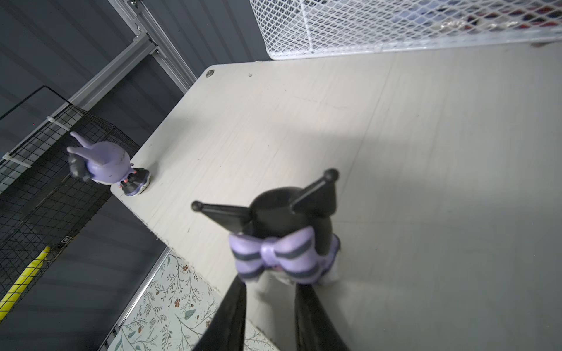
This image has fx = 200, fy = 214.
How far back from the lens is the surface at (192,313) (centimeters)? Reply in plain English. The camera sees the surface at (192,313) at a depth of 47.1 cm.
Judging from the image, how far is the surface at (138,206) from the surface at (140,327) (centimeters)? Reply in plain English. The 3D distance between the surface at (138,206) and the surface at (140,327) comes to 51.6 cm.
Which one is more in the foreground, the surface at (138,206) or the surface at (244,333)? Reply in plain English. When the surface at (138,206) and the surface at (244,333) are compared by distance to the camera, the closer is the surface at (244,333).
